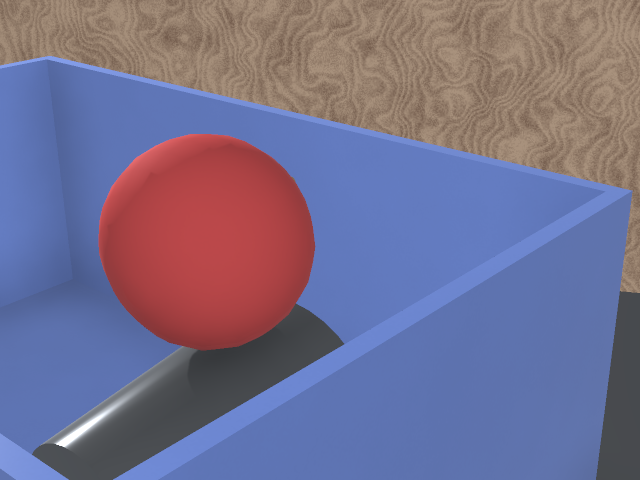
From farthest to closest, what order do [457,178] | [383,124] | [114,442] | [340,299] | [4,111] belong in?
[383,124]
[4,111]
[340,299]
[457,178]
[114,442]

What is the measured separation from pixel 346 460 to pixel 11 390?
0.803 ft

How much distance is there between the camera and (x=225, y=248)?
0.852 feet

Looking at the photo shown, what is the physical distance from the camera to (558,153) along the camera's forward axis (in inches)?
30.75

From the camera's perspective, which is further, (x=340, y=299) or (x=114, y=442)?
(x=340, y=299)

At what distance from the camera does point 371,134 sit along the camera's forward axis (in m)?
0.345

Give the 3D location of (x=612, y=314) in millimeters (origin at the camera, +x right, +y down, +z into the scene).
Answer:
(92, 23, 303)

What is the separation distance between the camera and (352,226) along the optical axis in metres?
0.363

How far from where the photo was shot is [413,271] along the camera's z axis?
1.146 feet

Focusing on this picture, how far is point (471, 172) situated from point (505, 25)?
466mm

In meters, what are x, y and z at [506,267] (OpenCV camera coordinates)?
(0.046, 0.007, 0.239)

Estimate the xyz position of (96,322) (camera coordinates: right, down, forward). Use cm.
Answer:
(-10.8, 4.0, 46.4)

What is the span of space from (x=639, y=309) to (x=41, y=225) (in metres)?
0.303

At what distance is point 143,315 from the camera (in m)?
0.277

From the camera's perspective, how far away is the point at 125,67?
842 millimetres

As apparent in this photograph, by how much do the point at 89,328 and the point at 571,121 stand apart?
0.460 m

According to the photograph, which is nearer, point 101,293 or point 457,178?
point 457,178

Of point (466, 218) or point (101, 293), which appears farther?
point (101, 293)

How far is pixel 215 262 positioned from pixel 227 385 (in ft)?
0.147

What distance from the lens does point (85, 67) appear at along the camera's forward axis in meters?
0.447

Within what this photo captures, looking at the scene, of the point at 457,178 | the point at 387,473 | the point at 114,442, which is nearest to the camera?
the point at 387,473

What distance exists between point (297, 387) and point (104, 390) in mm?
238

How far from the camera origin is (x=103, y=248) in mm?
278
